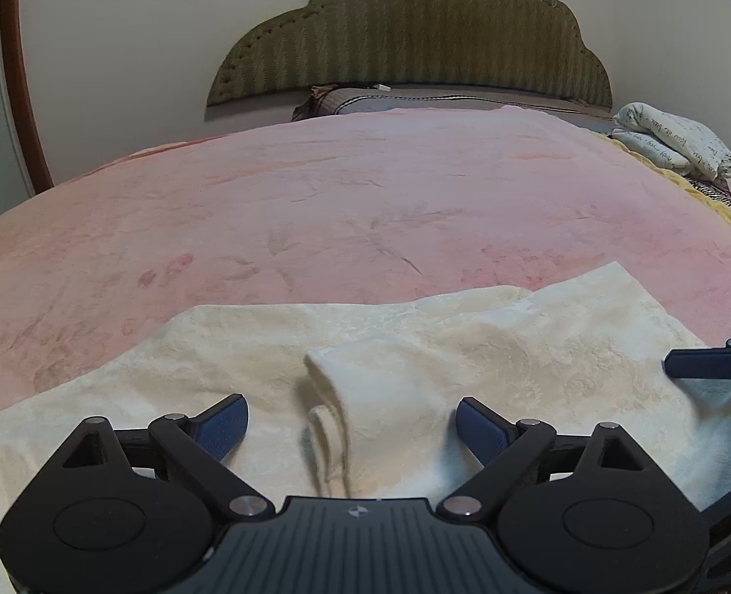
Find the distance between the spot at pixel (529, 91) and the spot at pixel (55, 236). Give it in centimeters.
Roughly 188.5cm
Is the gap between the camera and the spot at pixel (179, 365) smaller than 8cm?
No
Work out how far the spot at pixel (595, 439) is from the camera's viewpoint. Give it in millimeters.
Roughly 79mm
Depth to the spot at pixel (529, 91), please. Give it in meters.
Roughly 1.464m
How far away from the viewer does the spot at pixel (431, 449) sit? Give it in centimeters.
Roughly 13.1cm
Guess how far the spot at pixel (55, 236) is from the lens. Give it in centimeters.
Roughly 31.7cm
